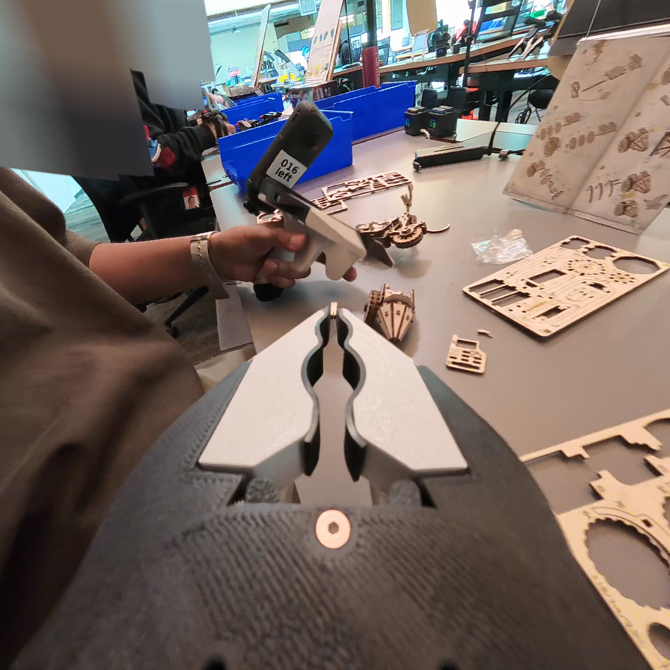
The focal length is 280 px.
From where this photo was taken, how far away is pixel (x=470, y=610)?
I'd say 4.1 centimetres.
From where this photo was taken, how far away is pixel (x=447, y=99)?
I'd say 73.3 centimetres.
From where this photo was taken, how far away is pixel (x=382, y=235)?
I'd say 35.5 centimetres.
From where this photo was taken, how far away is pixel (x=529, y=71)?
I'd say 167.4 centimetres.
From where this photo was taken, how far away is pixel (x=573, y=414)?
I'd say 18.8 centimetres.
From where this photo was taken, how far away is pixel (x=520, y=465)?
I'd say 6.5 centimetres.
